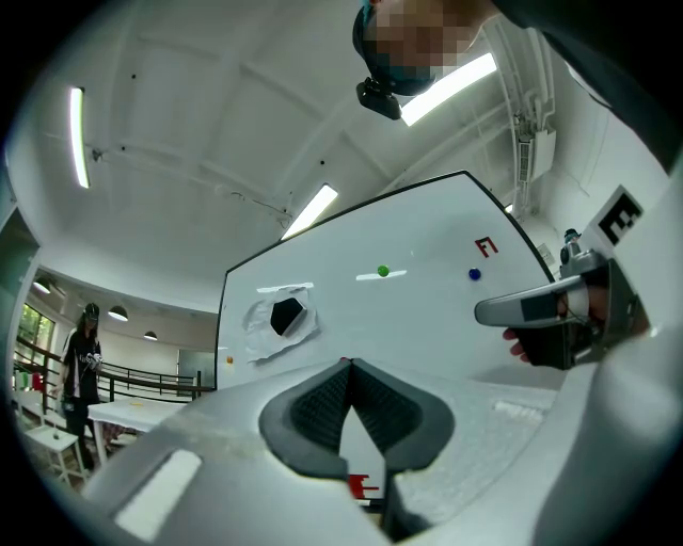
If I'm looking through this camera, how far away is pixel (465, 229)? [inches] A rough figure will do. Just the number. 15
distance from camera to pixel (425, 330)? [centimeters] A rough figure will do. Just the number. 33
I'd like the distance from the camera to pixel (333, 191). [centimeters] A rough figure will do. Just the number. 163
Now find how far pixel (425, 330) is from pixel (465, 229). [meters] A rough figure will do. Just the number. 0.31
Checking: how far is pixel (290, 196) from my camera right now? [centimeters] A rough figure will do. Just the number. 241
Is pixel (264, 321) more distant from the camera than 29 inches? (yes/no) No
